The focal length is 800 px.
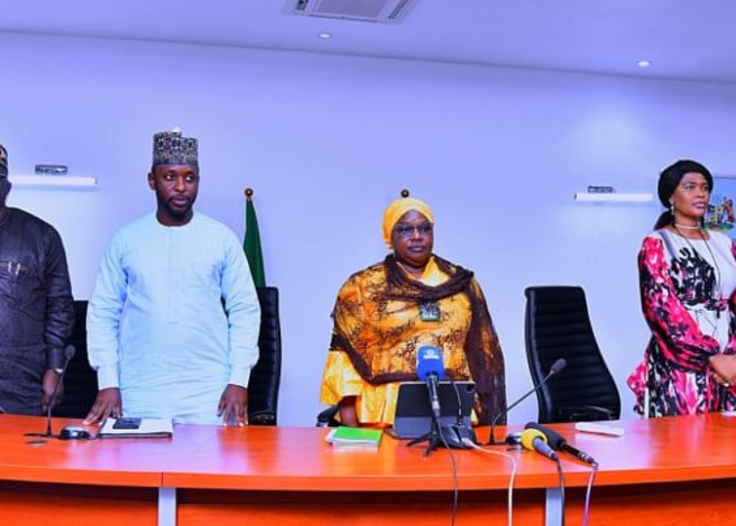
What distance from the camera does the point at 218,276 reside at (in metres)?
2.72

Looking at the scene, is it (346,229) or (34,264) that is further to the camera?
(346,229)

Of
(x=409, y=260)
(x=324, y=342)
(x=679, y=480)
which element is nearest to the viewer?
(x=679, y=480)

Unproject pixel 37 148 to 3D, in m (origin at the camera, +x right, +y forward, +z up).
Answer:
(-1.95, 4.66, 0.68)

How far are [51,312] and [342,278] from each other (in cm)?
252

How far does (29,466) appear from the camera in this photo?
5.77 feet

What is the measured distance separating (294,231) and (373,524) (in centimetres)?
332

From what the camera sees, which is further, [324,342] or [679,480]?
[324,342]

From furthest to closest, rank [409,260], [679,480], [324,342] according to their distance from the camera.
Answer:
[324,342]
[409,260]
[679,480]

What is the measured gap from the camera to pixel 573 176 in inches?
217

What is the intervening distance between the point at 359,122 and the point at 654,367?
2.72m

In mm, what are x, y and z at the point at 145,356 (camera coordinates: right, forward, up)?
(-727, 2616, -306)

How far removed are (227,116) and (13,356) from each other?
8.46ft

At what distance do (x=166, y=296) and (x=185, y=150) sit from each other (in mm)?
495

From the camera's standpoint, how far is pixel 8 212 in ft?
9.16

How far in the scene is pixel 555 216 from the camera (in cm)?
546

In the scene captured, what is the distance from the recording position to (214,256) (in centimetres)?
269

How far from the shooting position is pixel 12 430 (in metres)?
2.21

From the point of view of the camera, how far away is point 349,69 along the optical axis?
511cm

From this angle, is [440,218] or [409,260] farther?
[440,218]

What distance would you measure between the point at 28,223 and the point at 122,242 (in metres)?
0.38

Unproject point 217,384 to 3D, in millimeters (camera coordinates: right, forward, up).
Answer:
(-498, 2651, -400)

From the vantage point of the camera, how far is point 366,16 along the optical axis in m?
4.26
